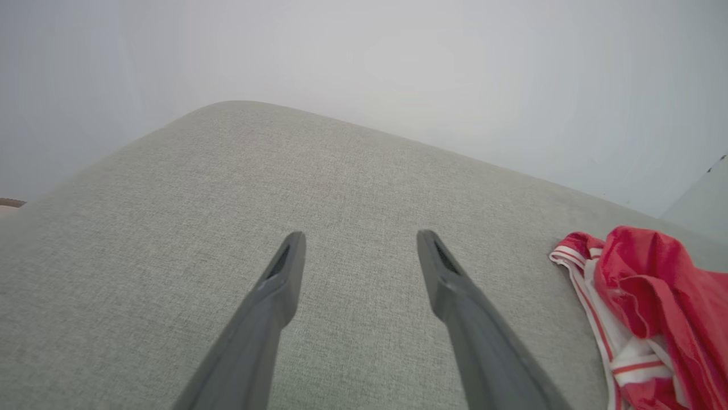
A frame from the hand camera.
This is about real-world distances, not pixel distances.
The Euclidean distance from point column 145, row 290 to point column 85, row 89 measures 28.9 inches.
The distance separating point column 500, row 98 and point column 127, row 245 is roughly 25.2 inches.
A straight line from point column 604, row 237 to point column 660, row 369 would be 7.4 inches long.
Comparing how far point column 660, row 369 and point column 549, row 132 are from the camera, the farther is point column 549, row 132.
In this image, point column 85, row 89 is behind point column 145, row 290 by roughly 17.3 inches.
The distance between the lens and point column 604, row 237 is 13.0 inches.
